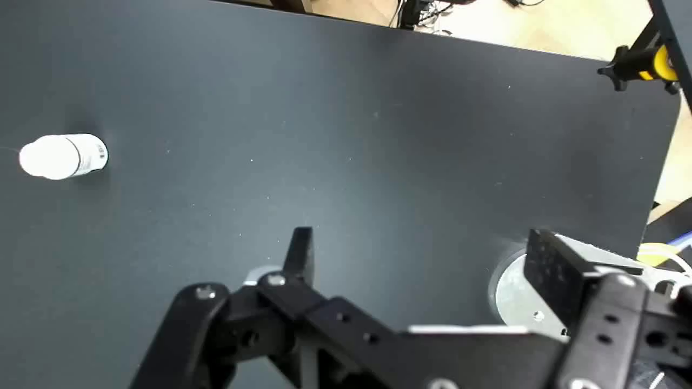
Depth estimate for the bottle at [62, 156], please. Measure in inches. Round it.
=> I'd estimate 20 inches.
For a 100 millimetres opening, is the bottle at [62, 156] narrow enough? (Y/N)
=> Y.
